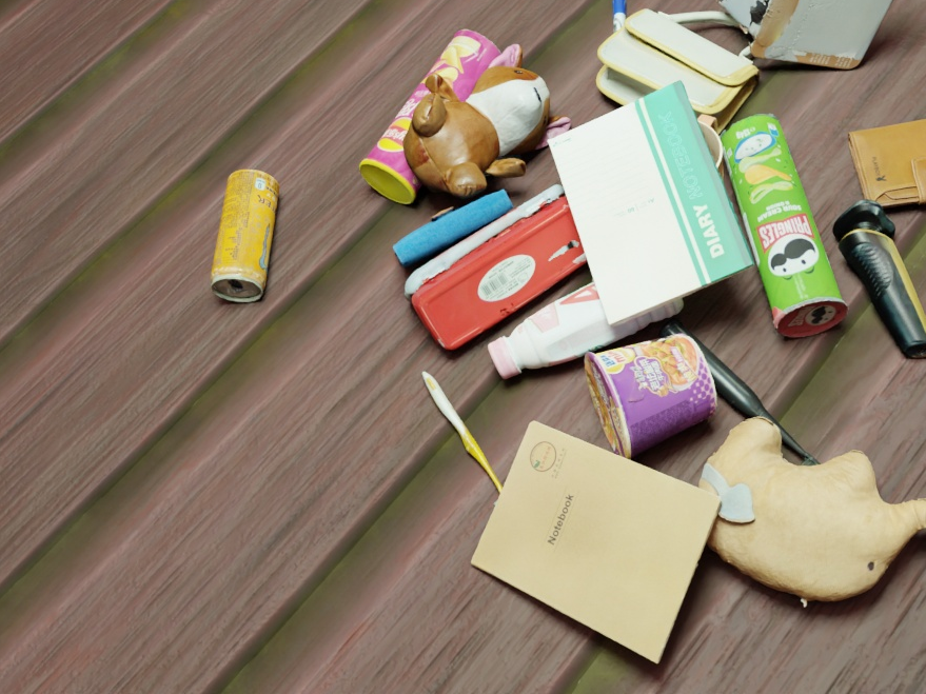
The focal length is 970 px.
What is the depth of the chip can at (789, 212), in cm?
98.8
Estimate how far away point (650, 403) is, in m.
0.860
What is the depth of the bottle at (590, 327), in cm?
97.3
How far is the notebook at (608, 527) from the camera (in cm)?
86.0
